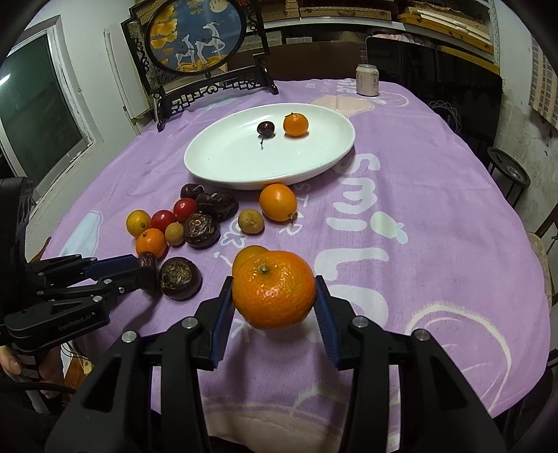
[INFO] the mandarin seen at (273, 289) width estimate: 4cm
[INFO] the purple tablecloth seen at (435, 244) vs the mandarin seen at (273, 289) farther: The purple tablecloth
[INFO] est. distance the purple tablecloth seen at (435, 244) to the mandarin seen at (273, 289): 17cm
